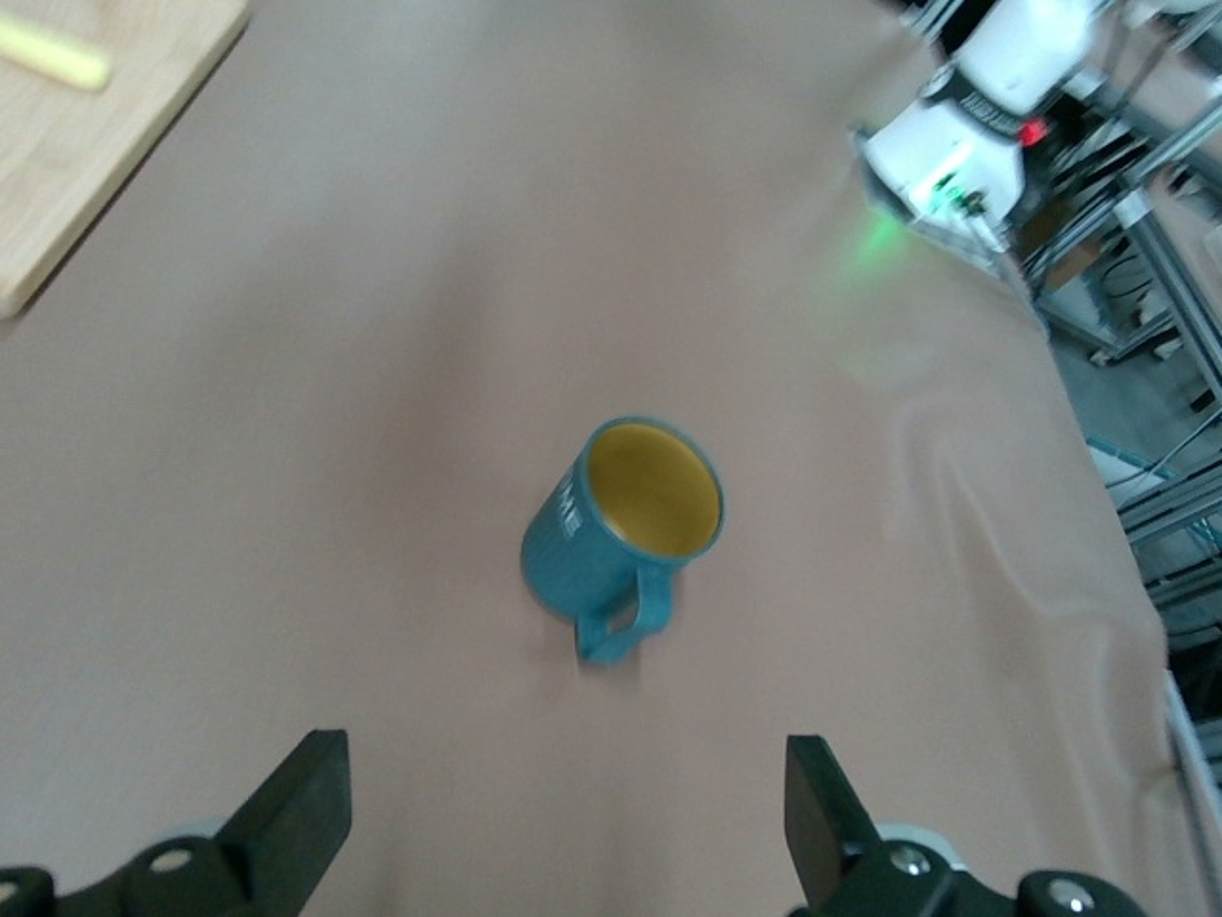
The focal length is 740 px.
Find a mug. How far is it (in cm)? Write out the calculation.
Pixel: (634, 511)
Edge pixels: (567, 618), (690, 440)
Size in the image = √((690 − 567)² + (618 − 440)²) = 216 px
True size ≈ 11.6 cm
Depth = focal length × true size ÷ size in the image = 740 × 11.6 ÷ 216 = 39.7 cm
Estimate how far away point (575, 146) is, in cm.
65.3
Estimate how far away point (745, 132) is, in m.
0.815
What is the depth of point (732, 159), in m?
0.771
